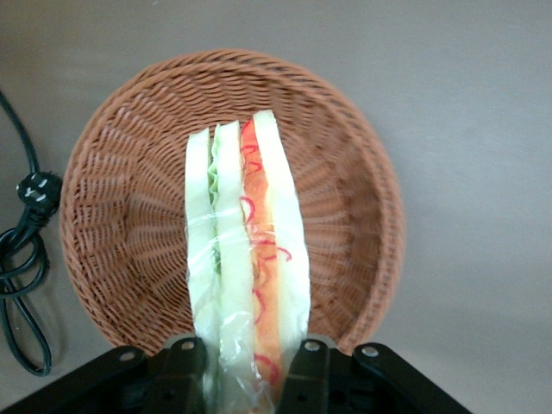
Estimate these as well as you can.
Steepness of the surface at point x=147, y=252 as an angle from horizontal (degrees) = 4
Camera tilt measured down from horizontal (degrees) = 80
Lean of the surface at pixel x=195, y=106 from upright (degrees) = 31
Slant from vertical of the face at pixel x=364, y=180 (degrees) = 24
